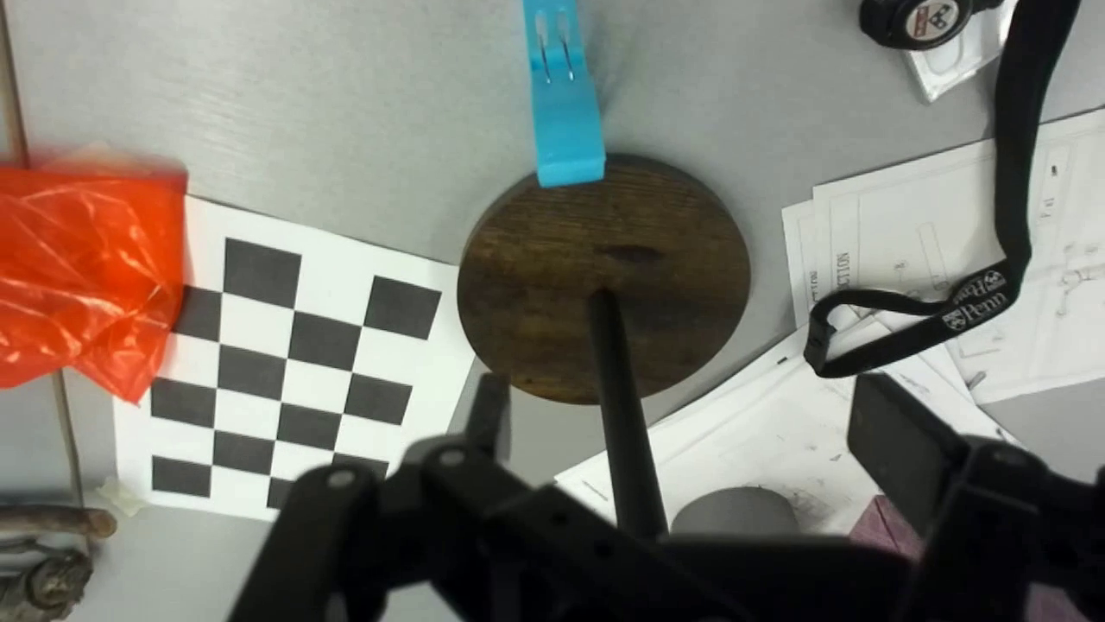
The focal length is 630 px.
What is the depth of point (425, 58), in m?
0.295
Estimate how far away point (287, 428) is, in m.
0.438
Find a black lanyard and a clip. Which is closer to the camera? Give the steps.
Black lanyard: at (984, 295), depth: about 38.0 cm
Clip: at (565, 102), depth: about 22.9 cm
Comparison: 22.9 < 38.0
Closer: clip
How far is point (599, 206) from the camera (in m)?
0.329
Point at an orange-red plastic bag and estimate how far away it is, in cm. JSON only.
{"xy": [90, 225], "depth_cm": 32.2}
